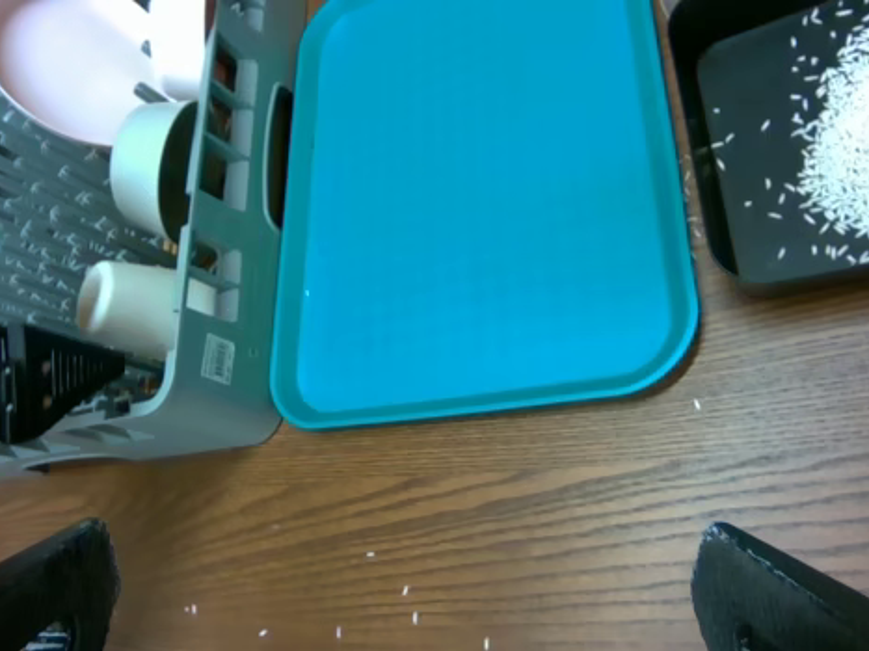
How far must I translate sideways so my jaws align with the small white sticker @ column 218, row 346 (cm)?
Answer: 13 centimeters left.
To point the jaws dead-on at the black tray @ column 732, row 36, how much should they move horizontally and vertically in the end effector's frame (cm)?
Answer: The gripper should go 20 centimeters right and 8 centimeters up.
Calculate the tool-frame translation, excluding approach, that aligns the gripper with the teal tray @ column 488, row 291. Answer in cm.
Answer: To center the teal tray @ column 488, row 291 on the tool axis, the gripper moves 6 centimeters right and 7 centimeters down.
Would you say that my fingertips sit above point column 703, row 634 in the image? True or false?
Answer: True.
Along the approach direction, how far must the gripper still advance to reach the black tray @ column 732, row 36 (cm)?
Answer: 33 centimeters more.
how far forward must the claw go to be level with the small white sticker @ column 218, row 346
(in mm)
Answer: Approx. 314 millimeters.
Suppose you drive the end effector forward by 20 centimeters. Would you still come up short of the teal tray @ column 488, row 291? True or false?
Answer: true
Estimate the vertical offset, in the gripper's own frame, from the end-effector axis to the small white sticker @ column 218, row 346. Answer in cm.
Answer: It's 12 centimeters down.
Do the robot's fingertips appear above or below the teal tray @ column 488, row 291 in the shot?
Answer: In the shot, the robot's fingertips are below the teal tray @ column 488, row 291.
